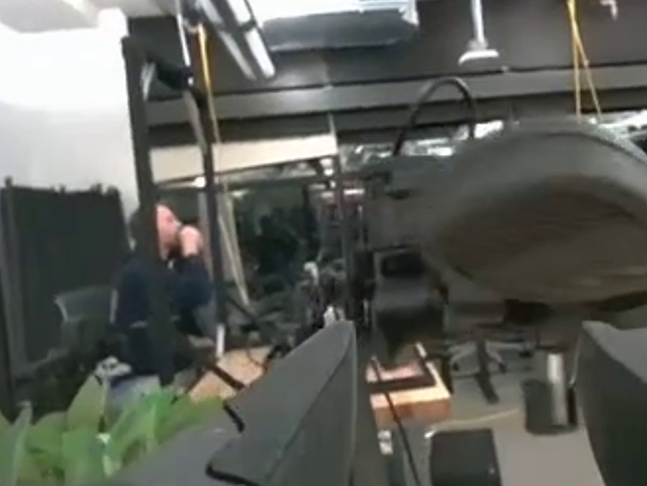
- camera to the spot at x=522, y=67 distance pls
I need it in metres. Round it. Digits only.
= 4.81
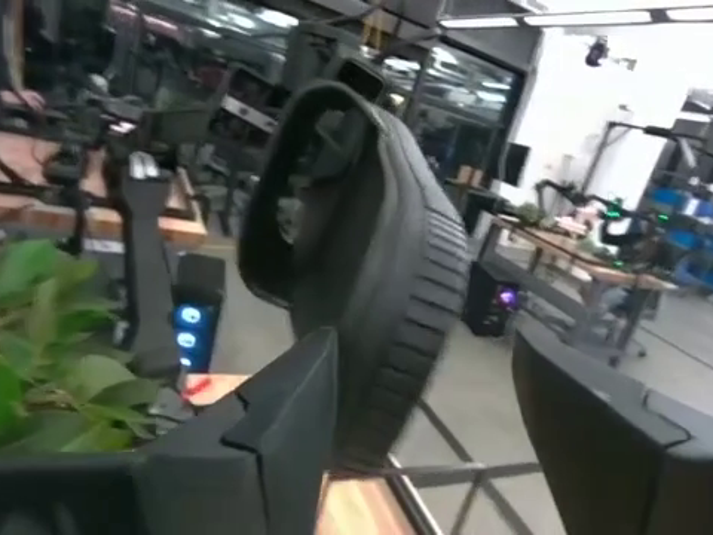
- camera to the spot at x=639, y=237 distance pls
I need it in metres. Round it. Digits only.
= 3.47
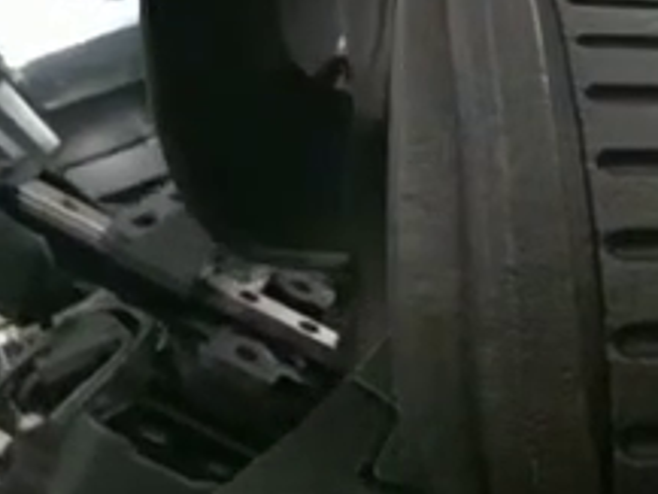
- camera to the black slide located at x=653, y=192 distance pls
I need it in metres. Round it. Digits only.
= 0.07
